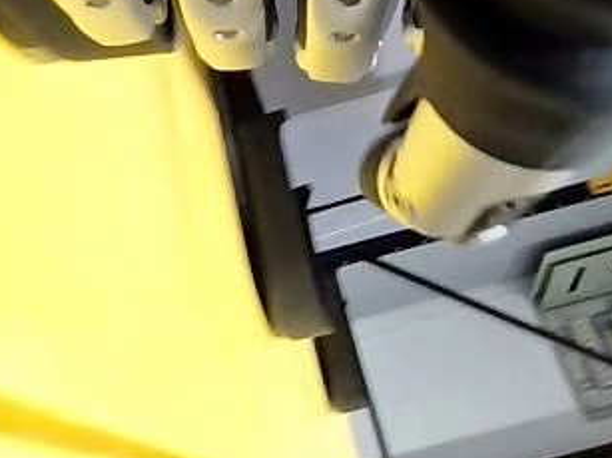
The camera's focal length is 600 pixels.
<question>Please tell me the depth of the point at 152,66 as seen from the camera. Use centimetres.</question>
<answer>30.5 cm</answer>
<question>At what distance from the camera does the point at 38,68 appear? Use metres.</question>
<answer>0.174 m</answer>
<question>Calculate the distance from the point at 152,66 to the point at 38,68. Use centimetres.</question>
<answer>13.6 cm</answer>
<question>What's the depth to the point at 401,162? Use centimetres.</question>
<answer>10.4 cm</answer>
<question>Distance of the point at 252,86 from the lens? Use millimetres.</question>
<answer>506 mm</answer>
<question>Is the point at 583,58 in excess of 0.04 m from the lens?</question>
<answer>Yes</answer>
